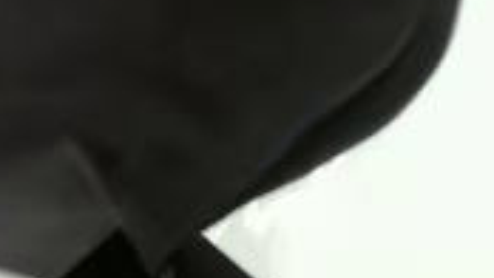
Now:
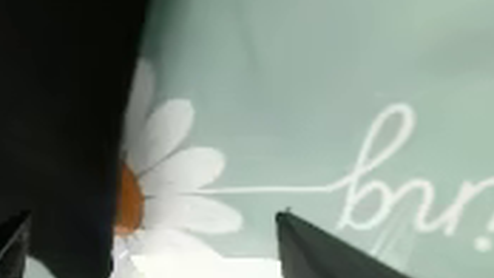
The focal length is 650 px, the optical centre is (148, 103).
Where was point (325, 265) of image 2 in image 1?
on the gripper
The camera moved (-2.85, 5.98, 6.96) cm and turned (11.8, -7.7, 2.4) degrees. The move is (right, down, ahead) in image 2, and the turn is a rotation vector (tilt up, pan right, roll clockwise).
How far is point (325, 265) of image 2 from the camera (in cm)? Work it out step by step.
Match in image 1: it moves with the camera, so can't triangulate
Depth ~ 15.6 cm
